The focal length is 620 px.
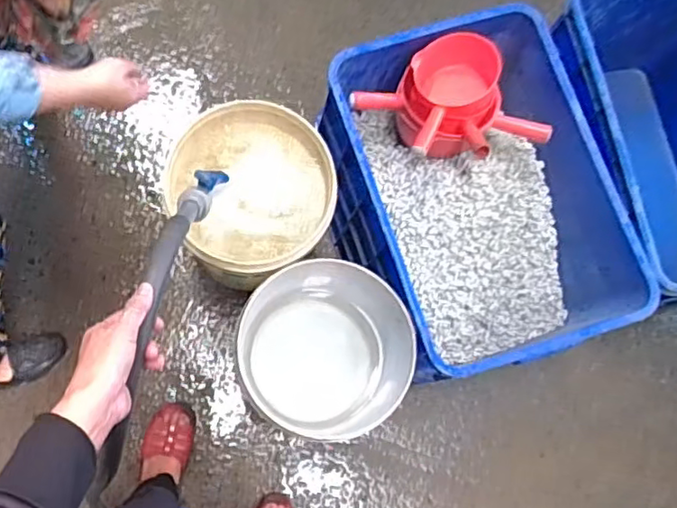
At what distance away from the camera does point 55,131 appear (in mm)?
1440

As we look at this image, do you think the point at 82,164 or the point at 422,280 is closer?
the point at 422,280

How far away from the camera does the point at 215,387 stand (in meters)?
1.341

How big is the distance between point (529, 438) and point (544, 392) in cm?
11.0

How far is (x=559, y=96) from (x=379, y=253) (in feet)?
1.434

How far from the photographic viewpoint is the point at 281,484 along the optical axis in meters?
1.299

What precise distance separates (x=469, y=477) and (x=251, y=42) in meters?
1.160

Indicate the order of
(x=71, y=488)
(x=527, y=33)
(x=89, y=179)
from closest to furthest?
(x=71, y=488), (x=527, y=33), (x=89, y=179)

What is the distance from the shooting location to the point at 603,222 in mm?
1186

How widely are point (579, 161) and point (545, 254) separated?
205 mm

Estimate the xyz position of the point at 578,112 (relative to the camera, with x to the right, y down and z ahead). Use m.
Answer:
(0.419, -0.248, 1.200)

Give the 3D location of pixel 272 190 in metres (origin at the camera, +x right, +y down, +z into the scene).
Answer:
(-0.132, -0.118, 1.197)

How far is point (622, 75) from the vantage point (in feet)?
5.442

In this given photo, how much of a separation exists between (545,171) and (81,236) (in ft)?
3.308

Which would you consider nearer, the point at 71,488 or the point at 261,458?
the point at 71,488

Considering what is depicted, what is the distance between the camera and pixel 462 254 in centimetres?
124.7

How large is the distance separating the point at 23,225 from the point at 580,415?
1.353 metres

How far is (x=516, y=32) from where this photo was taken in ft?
4.284

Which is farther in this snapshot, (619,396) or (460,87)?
(619,396)

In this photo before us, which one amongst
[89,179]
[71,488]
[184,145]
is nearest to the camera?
[71,488]

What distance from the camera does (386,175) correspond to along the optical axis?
1289 millimetres

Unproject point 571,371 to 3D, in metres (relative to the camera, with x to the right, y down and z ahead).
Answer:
(0.513, 0.269, 1.453)

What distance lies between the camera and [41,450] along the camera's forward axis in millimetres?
419
